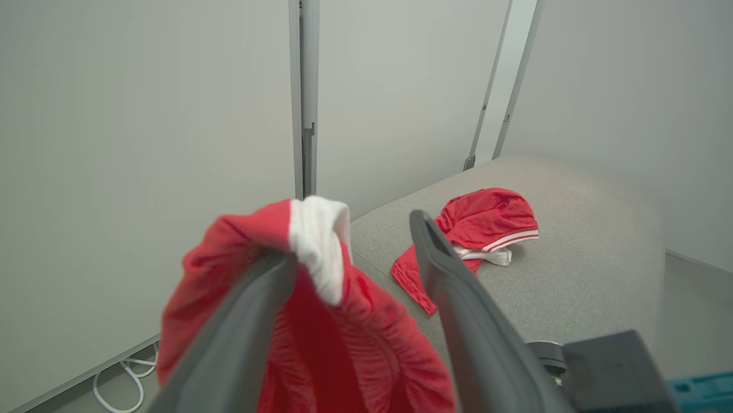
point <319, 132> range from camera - 75.3 cm
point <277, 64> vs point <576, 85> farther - point <576, 85>
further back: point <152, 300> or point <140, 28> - point <152, 300>
